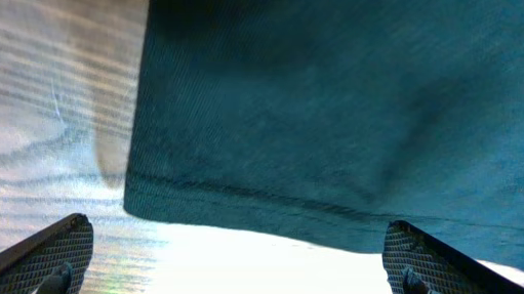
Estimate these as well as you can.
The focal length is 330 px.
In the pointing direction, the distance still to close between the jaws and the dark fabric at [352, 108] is 11 mm.
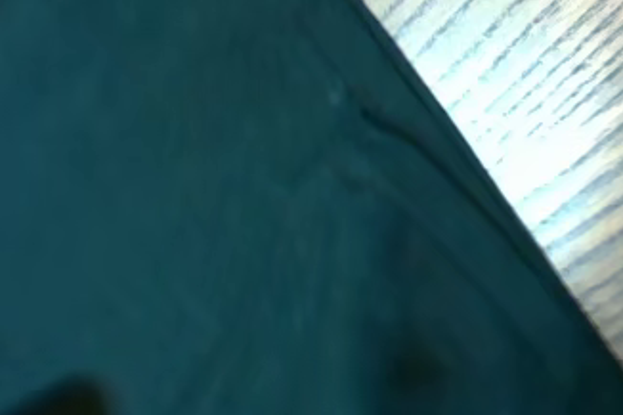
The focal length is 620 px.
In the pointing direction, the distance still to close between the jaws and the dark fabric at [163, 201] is 143 mm.
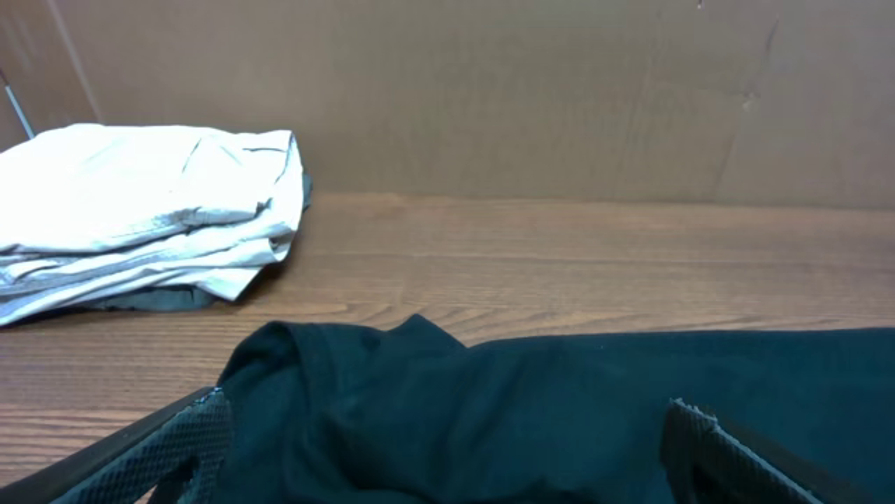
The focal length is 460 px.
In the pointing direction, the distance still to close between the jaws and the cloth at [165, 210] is 281 mm.
